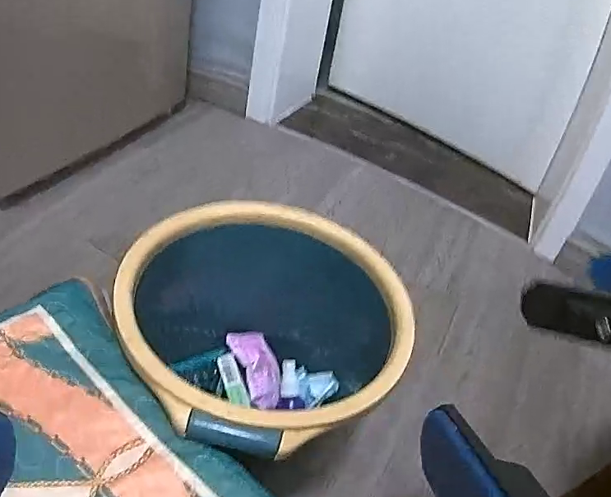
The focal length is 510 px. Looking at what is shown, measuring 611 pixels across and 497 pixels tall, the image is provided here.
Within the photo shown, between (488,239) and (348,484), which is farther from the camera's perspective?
(488,239)

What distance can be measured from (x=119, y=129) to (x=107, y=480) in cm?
86.4

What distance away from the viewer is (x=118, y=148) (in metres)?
1.032

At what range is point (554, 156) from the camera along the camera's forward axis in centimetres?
118.9

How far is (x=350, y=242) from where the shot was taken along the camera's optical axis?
509 millimetres

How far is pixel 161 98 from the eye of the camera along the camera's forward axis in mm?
1099

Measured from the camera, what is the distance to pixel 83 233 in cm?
81.9

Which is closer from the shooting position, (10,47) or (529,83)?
(10,47)

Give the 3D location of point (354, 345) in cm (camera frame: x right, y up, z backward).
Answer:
(5.2, -10.1, -52.7)

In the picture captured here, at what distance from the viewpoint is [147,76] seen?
102.2 centimetres

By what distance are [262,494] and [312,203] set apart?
73.8cm

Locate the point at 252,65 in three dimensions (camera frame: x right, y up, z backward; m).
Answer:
(-0.115, 0.439, -1.156)

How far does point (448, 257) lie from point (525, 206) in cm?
39.7

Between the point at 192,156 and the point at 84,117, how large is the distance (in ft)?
0.832

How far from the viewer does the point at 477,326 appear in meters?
0.851

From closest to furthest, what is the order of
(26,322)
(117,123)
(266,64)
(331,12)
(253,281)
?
(26,322)
(253,281)
(117,123)
(266,64)
(331,12)

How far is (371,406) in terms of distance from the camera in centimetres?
36.2

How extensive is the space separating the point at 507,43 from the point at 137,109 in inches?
35.94

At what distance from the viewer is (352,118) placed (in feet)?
4.479

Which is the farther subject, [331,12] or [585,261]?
[331,12]

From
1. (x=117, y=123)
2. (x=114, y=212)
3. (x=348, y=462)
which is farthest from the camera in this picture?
(x=117, y=123)

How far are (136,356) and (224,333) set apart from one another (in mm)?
248

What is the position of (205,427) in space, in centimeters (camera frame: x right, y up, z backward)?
(-6.6, -12.2, -32.5)
